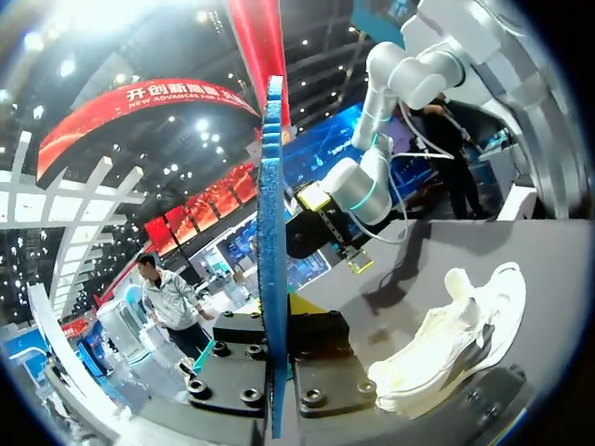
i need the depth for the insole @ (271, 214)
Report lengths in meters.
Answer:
0.066 m
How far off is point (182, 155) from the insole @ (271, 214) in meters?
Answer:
5.520 m
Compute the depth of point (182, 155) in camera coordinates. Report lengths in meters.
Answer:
4.436 m
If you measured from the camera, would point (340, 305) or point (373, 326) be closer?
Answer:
point (373, 326)
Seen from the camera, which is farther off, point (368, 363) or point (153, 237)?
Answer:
point (153, 237)
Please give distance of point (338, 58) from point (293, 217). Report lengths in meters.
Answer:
5.985 m
